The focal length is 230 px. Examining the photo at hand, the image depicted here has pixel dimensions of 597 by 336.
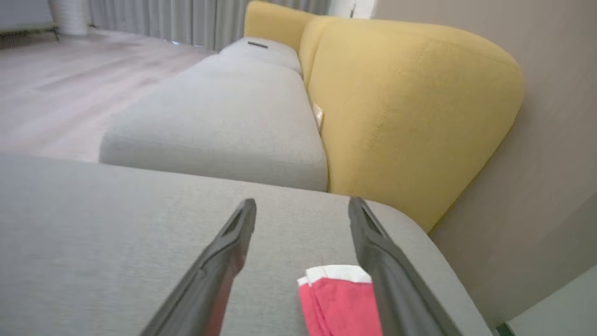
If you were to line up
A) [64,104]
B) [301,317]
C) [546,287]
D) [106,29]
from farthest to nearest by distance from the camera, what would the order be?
[106,29], [64,104], [546,287], [301,317]

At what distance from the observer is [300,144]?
24.74 inches

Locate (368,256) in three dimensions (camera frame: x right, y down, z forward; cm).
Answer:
(2.5, 2.6, 8.4)

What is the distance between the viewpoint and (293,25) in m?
2.28

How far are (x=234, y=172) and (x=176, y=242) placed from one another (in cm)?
30.5

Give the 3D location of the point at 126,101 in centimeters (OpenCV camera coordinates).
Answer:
(-104.4, -51.7, 136.0)

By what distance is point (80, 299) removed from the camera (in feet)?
0.65

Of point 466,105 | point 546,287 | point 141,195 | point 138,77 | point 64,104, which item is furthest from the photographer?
point 138,77

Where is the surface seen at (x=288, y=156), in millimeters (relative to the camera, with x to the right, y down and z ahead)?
(-26, -76, 584)

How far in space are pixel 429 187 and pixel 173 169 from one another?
600 millimetres

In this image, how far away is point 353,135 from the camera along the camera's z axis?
0.54 m

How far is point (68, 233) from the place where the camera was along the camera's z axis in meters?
0.24

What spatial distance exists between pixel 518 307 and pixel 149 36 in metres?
4.17

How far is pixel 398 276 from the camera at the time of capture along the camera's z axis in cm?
6.8

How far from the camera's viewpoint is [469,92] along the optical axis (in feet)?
1.35

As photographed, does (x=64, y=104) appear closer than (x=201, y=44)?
Yes

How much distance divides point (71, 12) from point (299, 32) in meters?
2.33

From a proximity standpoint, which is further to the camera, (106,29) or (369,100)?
(106,29)

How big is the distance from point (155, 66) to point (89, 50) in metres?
0.69

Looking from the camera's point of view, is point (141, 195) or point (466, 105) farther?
point (466, 105)

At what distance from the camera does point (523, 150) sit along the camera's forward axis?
1.500 feet

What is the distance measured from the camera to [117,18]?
2803 mm

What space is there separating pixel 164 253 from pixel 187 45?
3.63 m
